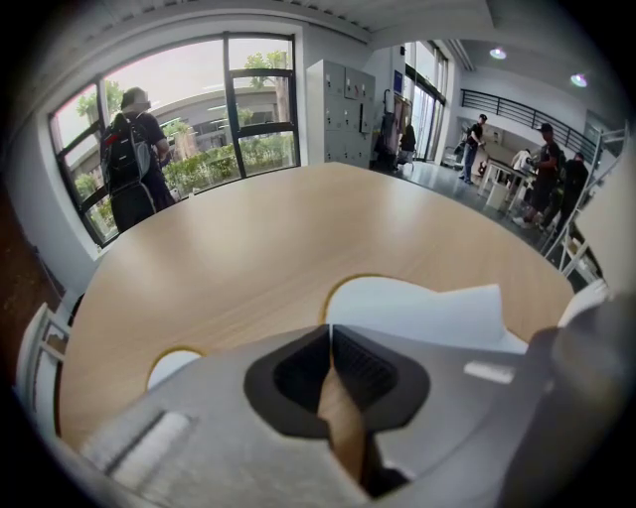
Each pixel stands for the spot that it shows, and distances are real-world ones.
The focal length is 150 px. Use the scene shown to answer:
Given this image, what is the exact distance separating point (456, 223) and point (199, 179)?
2496 mm

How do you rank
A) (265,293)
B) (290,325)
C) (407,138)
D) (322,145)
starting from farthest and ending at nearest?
(407,138), (322,145), (265,293), (290,325)

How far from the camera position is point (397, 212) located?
0.866 ft

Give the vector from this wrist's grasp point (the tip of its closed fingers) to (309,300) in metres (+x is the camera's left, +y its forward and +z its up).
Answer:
(0.021, 0.026, 0.006)

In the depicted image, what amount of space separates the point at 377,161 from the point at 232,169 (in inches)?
99.79

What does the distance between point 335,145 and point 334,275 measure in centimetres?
202.6

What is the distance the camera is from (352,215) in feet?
0.838

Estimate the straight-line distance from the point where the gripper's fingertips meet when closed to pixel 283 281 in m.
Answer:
0.069

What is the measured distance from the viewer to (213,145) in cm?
142.1

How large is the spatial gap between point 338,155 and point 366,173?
160.0cm

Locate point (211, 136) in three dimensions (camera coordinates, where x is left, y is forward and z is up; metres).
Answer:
(1.412, 1.342, 1.435)

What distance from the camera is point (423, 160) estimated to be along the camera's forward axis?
4.137m

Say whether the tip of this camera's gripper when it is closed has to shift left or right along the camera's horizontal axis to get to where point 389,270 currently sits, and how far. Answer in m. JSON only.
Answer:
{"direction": "right", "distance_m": 0.066}

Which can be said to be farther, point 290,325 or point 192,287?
point 192,287

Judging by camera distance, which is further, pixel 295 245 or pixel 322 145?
pixel 322 145

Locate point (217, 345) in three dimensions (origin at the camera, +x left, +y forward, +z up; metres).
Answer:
(0.091, 0.100, -0.083)

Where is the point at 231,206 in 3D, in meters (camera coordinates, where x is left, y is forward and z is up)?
(0.212, 0.306, 0.100)

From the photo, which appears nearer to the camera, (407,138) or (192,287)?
(192,287)

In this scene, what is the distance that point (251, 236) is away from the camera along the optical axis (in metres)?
0.215

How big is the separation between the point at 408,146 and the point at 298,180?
355.5 centimetres

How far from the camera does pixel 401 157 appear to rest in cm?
269.9

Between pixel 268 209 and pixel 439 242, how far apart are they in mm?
307

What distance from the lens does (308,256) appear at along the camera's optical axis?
0.180 metres

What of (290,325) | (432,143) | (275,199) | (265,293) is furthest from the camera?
(432,143)

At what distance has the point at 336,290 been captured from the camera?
14.4 cm

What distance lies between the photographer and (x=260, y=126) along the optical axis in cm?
158.5

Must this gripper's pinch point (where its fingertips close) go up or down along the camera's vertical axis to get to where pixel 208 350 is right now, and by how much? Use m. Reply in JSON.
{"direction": "down", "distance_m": 0.035}
